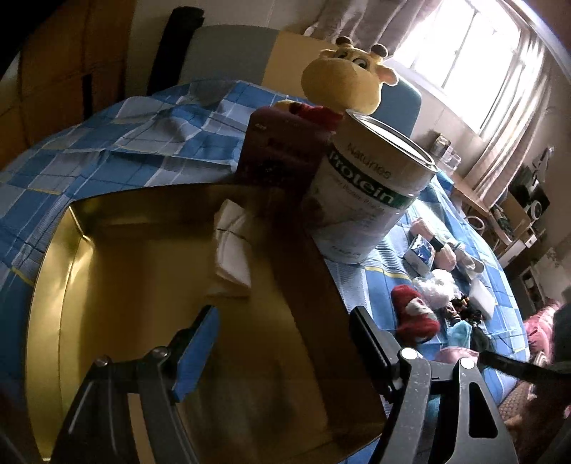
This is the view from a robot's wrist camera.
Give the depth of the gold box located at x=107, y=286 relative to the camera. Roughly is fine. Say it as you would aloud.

seventeen centimetres

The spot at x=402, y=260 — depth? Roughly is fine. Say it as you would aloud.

thirty-four centimetres

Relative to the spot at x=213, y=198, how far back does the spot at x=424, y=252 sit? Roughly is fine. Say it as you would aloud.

nine centimetres

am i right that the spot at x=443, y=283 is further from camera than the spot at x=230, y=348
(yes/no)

yes

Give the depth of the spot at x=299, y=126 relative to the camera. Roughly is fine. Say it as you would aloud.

twenty-five centimetres

